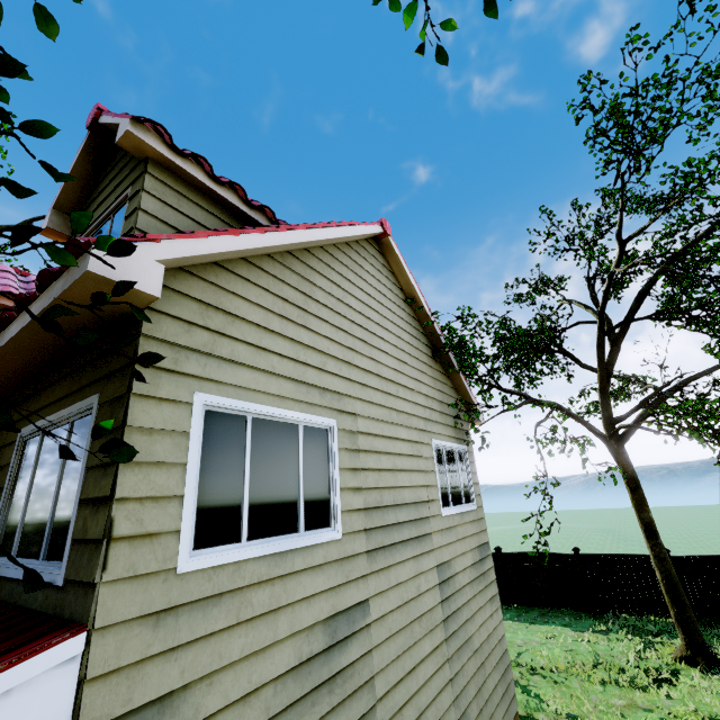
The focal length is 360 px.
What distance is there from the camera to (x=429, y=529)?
604 cm

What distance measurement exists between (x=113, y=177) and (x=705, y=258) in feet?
51.3

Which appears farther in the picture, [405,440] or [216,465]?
[405,440]

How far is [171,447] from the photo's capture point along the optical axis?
2875 mm

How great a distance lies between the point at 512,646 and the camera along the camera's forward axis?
10.7 m

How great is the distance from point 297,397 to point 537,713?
347 inches

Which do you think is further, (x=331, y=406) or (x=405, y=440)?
(x=405, y=440)

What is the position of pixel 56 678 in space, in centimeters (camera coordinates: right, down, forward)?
(-171, 180, 203)

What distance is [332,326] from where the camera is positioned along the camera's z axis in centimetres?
521

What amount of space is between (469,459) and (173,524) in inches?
283

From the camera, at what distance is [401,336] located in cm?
709

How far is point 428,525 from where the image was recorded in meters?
6.05

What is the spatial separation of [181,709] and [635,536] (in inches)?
1534

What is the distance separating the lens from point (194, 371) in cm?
320

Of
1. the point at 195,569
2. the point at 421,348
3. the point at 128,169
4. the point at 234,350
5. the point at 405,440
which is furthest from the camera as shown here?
the point at 421,348

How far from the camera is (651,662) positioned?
362 inches

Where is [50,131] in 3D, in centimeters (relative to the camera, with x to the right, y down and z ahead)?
(-150, -111, 174)

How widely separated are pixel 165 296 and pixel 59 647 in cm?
247

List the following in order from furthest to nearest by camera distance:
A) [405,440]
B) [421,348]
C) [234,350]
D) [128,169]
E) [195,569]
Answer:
[421,348]
[405,440]
[128,169]
[234,350]
[195,569]

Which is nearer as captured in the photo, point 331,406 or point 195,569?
point 195,569

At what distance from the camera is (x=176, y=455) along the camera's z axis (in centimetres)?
288

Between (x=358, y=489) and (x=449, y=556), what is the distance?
2920mm

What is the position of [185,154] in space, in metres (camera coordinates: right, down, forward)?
(-1.98, -2.32, 4.07)
